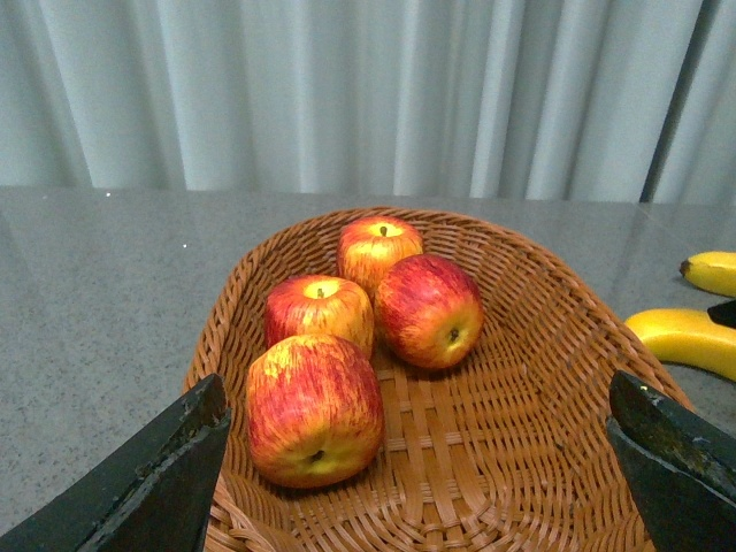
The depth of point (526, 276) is fourteen inches.
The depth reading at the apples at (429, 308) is eleven inches.
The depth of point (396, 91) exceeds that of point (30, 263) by five inches.
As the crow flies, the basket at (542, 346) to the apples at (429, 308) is four inches.
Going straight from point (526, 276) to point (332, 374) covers eight inches.
